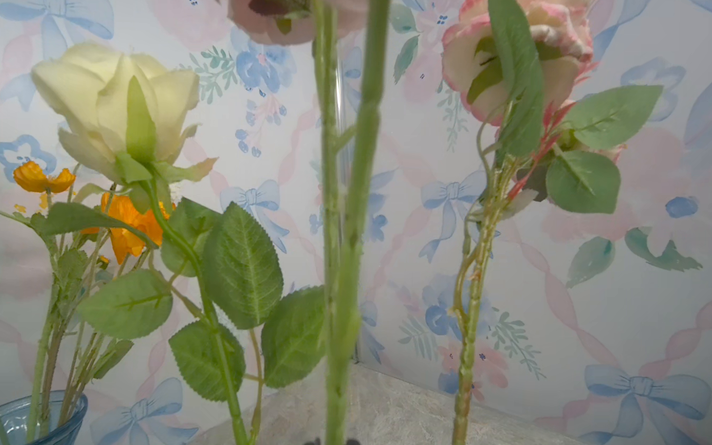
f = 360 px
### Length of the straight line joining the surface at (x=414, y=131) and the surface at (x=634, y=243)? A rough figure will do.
approximately 16 inches

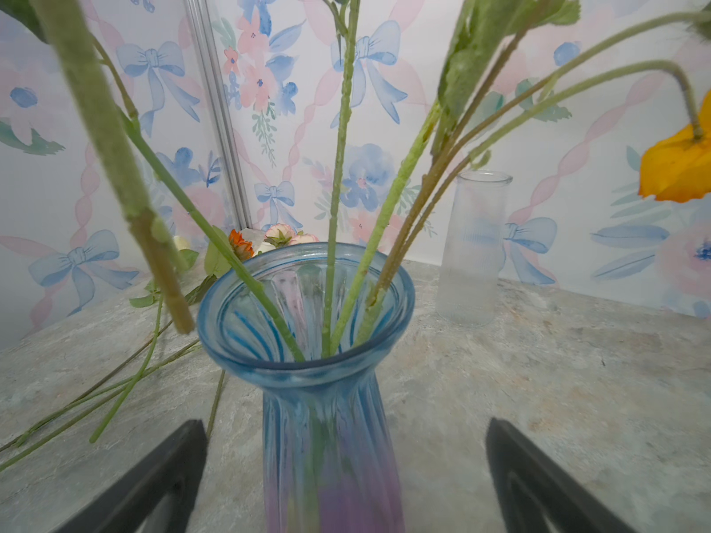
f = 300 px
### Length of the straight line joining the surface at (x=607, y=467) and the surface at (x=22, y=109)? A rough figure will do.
approximately 35 inches

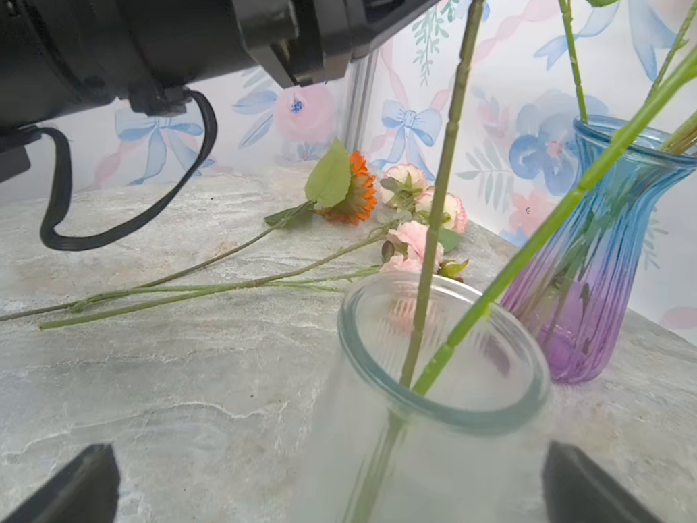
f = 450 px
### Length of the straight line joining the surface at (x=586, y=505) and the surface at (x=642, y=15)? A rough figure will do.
approximately 25 inches

